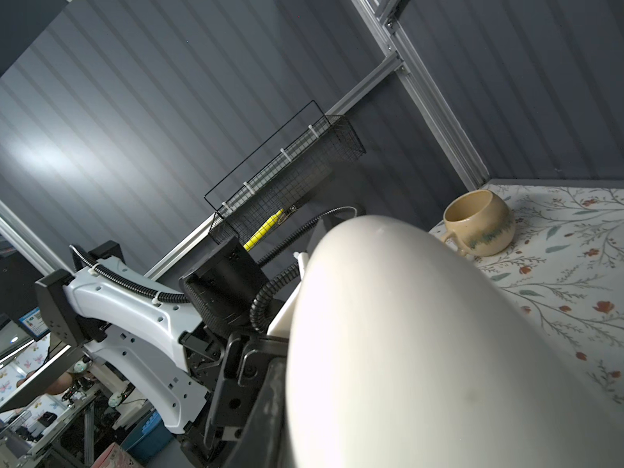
Input: What's the camera's distance to pixel [20, 206] in inches? Roughly is fine. Just the number.
Output: 26
Input: Is the separation between the tan mug near [479, 222] and the camera under 10 inches? (Y/N)
Output: N
Input: Are the camera and pixel [417, 185] separated by more than 60 inches? (Y/N)
Output: N
Input: does the camera sit more than 50 inches from pixel [295, 90]
(Y/N)
Output: N
Input: Compute the depth of pixel [94, 209] in camera coordinates. In inches, please. Roughly is fine. Just the number.
Output: 27
Input: From the tan mug near [479, 222], how far is pixel [20, 206] in inches? Roughly is fine. Just the number.
Output: 41
Input: Distance of pixel [479, 149] from camera < 42 inches? (Y/N)
Output: Y
